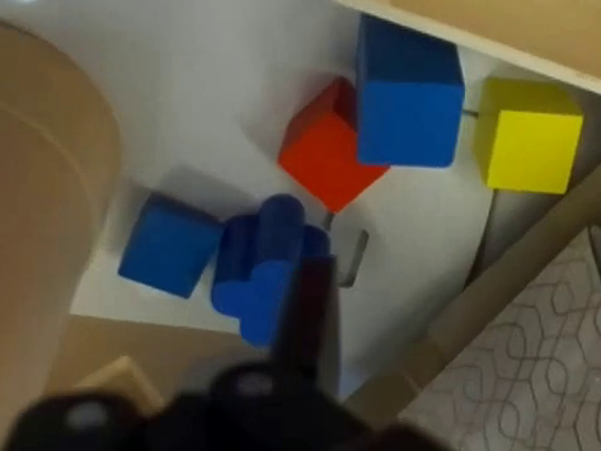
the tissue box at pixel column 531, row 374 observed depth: 30.0 cm
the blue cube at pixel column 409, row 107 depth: 26.4 cm
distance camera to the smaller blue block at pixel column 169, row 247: 36.3 cm
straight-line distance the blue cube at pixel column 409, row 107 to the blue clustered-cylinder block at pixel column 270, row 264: 9.8 cm
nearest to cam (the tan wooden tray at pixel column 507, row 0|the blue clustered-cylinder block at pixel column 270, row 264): the tan wooden tray
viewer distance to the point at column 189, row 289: 37.4 cm
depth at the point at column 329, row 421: 10.8 cm
